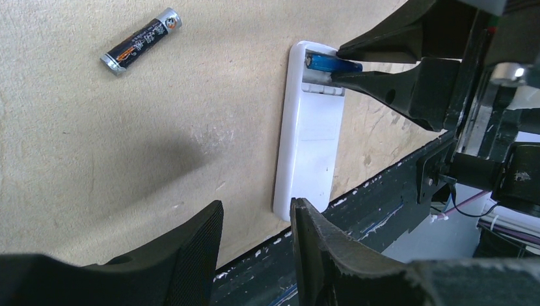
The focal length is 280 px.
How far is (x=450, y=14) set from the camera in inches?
4.46

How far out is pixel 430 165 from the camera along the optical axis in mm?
380

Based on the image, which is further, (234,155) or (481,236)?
(481,236)

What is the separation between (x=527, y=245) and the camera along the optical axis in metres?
0.630

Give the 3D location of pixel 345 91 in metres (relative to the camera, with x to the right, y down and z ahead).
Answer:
(0.060, -0.049, 0.223)

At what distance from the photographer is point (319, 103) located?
0.673ft

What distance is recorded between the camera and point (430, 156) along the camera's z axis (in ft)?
1.238

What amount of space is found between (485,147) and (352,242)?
56mm

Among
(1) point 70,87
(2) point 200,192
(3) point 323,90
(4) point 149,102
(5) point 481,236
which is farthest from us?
(5) point 481,236

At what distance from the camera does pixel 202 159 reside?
0.177 m

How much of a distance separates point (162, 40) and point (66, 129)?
0.063 m

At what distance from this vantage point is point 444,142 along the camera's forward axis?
0.406 meters

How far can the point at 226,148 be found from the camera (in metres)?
0.186

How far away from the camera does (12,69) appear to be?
114 millimetres

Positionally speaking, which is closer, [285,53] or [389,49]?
[389,49]

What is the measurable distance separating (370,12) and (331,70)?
0.086m

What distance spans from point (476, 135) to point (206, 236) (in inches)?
3.93

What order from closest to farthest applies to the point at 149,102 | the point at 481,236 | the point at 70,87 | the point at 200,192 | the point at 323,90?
the point at 70,87 → the point at 149,102 → the point at 200,192 → the point at 323,90 → the point at 481,236

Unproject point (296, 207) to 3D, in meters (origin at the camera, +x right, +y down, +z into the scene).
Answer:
(0.012, 0.025, 0.127)

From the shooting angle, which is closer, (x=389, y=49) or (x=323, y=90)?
(x=389, y=49)

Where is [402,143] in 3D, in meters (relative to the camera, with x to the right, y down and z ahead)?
(0.162, -0.011, 0.338)

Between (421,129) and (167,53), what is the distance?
1.095 ft

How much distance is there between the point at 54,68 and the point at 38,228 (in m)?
0.074
